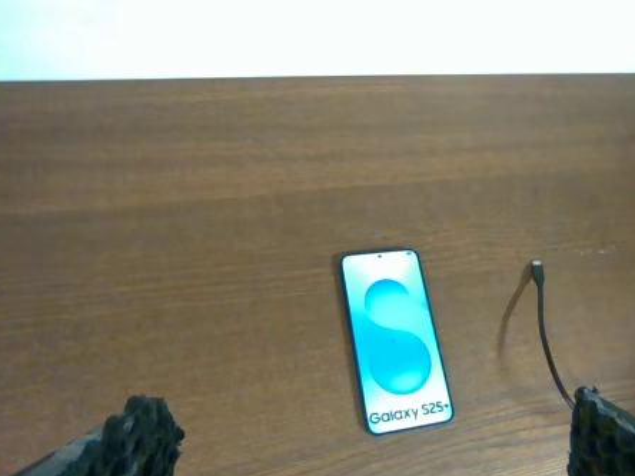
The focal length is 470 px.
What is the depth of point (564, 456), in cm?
40.1
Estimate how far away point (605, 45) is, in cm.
57.2
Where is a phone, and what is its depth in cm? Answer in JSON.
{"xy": [405, 390], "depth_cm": 38.8}
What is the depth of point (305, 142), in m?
0.481
